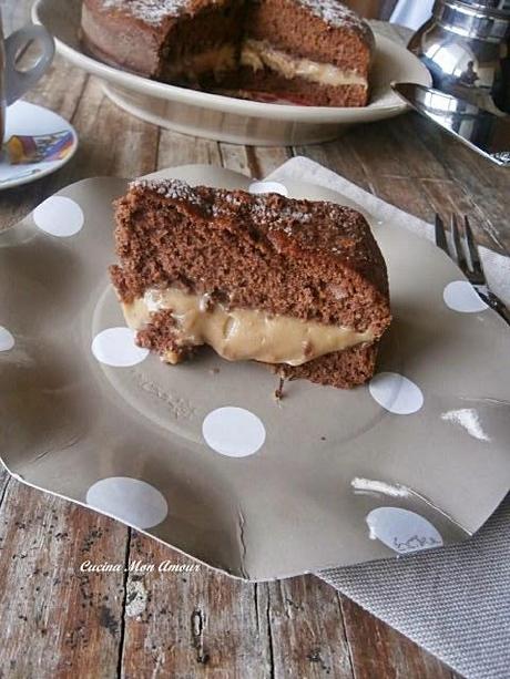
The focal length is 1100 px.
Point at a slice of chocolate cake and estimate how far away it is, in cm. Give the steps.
Pixel: (251, 279)
Edge pixels: (115, 239), (388, 319)
Size in the image = √((388 - 115)² + (319 - 239)²) = 284 px
True size ≈ 10.0 cm
Depth = focal length · true size / size in the image = 1100 · 10.0 / 284 = 38.7 cm
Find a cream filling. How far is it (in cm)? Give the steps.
Pixel: (241, 330)
Edge pixels: (123, 308), (371, 341)
Size in the image = √((371 - 123)² + (341 - 308)²) = 250 px
True size ≈ 8.9 cm
Depth = focal length · true size / size in the image = 1100 · 8.9 / 250 = 39.2 cm
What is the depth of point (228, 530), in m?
0.320
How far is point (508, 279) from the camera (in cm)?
46.6
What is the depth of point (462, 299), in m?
0.422
